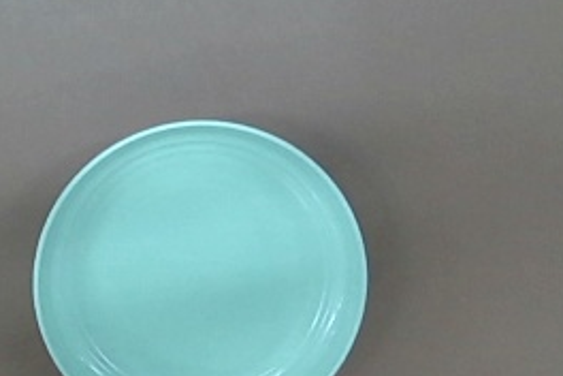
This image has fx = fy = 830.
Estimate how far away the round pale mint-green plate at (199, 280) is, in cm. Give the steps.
Real size ≈ 19.6 cm
Edges: (35, 282), (365, 282)
Size in pixels = 365 − 35 = 330 px
Depth = focal length × real size ÷ size in pixels = 830 × 19.6 ÷ 330 = 49.3 cm
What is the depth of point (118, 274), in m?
0.508
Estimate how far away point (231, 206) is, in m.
0.502
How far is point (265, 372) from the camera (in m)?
0.523
